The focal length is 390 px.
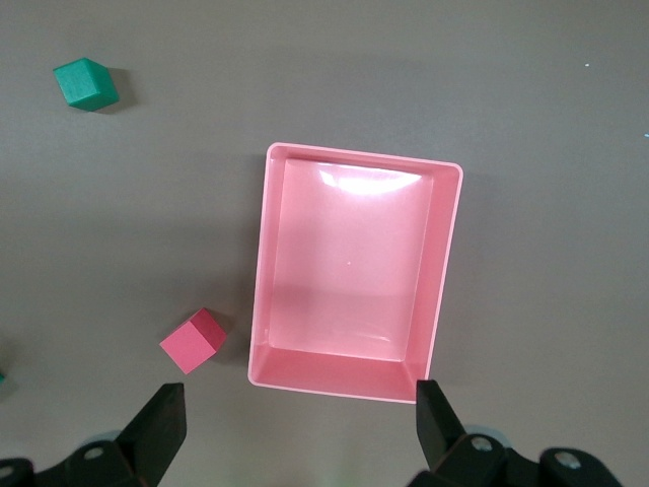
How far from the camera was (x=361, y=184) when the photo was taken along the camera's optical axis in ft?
1.884

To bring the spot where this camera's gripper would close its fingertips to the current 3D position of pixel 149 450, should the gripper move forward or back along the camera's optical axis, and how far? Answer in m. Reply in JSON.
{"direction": "back", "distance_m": 0.045}

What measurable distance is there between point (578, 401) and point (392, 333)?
0.323 metres

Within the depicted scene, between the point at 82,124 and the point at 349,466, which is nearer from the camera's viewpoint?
the point at 82,124

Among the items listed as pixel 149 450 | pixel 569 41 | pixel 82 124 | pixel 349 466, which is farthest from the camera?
pixel 349 466

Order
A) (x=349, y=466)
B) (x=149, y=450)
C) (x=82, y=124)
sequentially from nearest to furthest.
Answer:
(x=149, y=450) < (x=82, y=124) < (x=349, y=466)

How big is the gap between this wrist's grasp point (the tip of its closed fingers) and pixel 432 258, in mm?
410

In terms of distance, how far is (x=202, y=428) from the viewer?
0.653 metres

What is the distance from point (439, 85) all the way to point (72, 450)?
83.9 centimetres

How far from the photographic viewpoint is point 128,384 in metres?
0.643

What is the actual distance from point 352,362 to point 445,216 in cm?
26.6

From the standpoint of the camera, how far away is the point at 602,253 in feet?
1.917

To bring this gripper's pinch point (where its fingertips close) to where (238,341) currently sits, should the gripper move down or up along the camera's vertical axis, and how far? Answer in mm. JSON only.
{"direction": "down", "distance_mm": 94}

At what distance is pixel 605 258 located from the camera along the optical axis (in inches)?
23.06

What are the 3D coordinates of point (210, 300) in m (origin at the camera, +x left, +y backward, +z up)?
(0.183, -0.615, -0.087)

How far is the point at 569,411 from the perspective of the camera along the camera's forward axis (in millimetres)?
629

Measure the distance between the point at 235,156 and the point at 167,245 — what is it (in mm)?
172

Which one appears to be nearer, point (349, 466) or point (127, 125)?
point (127, 125)

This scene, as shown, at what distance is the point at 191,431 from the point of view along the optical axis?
0.655 metres

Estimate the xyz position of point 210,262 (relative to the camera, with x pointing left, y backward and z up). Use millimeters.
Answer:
(179, -605, -26)

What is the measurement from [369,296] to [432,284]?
0.110m

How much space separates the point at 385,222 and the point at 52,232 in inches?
20.26

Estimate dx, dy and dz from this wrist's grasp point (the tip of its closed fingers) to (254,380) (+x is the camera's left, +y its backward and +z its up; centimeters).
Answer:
(8.7, -36.1, -12.2)

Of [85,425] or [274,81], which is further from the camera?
[85,425]

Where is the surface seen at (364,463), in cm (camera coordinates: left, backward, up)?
(-6.3, -65.5, -36.6)

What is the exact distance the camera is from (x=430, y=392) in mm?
135

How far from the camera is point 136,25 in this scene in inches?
21.60
